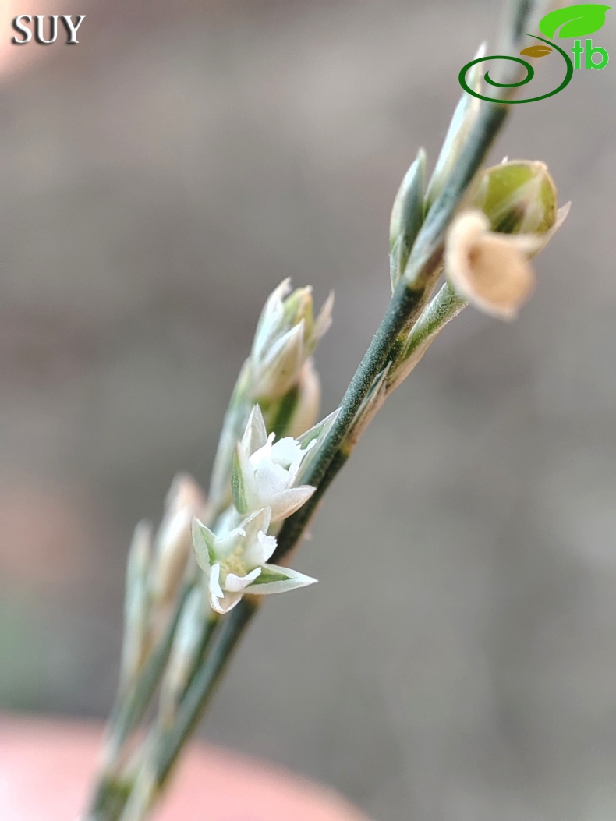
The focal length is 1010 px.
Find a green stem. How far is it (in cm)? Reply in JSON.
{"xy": [342, 424], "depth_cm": 3.3}
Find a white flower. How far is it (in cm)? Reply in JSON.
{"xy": [242, 561], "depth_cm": 3.4}
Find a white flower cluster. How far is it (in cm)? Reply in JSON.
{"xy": [256, 511], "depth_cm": 3.3}
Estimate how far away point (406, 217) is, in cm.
3.0
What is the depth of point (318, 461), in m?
0.034
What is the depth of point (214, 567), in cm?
3.4
